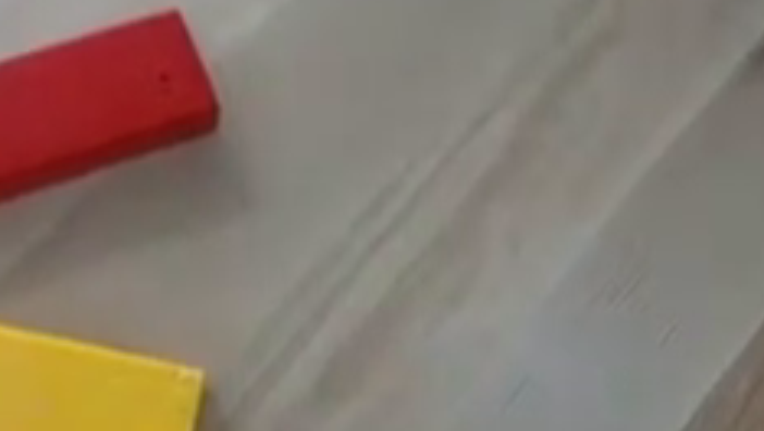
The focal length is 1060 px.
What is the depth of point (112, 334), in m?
0.227
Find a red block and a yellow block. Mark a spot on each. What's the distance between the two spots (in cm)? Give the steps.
Red block: at (57, 112), depth ≈ 21.9 cm
Yellow block: at (40, 409), depth ≈ 20.8 cm
Offset across the image ≈ 6.1 cm
Depth offset = 21.9 - 20.8 = 1.1 cm
Straight-line distance = sqrt(offset across the image^2 + depth offset^2) = sqrt(6.1^2 + 1.1^2) = 6.2 cm
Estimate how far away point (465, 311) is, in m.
0.241
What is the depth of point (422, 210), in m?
0.243
